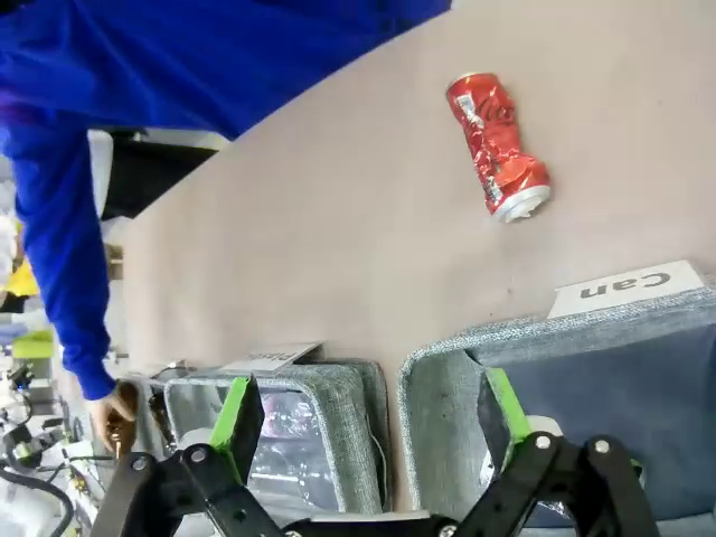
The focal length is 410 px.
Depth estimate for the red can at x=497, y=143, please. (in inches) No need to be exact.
12
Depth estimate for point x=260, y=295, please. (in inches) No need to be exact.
21
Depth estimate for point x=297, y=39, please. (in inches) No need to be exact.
17
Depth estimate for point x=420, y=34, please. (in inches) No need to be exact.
15
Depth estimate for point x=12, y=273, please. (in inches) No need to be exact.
62
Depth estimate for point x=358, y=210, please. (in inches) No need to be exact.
17
